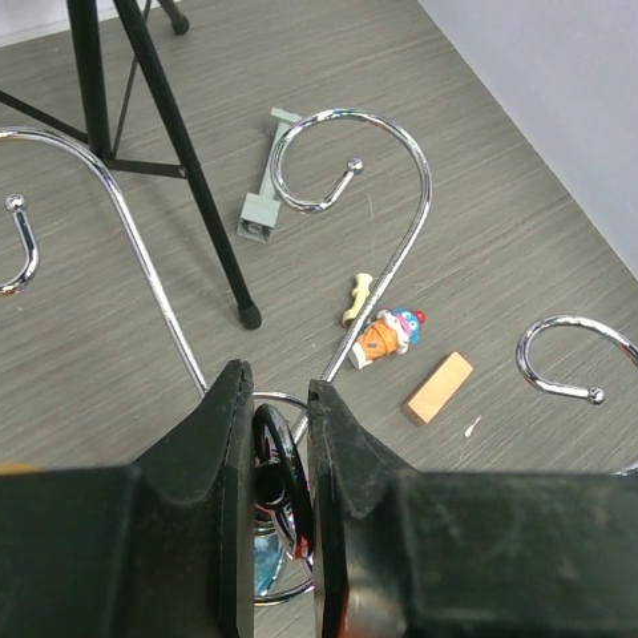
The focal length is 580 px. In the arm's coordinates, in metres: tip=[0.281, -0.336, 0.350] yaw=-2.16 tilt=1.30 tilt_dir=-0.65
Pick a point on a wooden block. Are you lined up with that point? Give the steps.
Wooden block: at (435, 392)
Where the gripper would land, going straight down: (194, 514)
Error right in the picture ≈ 0.205 m
Error up in the picture ≈ 0.107 m
Picture right, in the arm's axes = (cos(yaw), sin(yaw)) = (cos(-2.16), sin(-2.16)) = (-0.556, -0.831)
Picture up, in the arm's axes = (-sin(yaw), cos(yaw)) = (0.831, -0.556)
Move = error right * picture right + error up * picture up = 0.205 * (-0.556, -0.831) + 0.107 * (0.831, -0.556) = (-0.025, -0.230) m
Goal = tip + move = (0.281, -0.336) + (-0.025, -0.230) = (0.256, -0.566) m
Length of the move = sqrt((-0.025)^2 + (-0.230)^2) = 0.231 m
Lined up (within 0.02 m)? 0.231 >= 0.02, so no
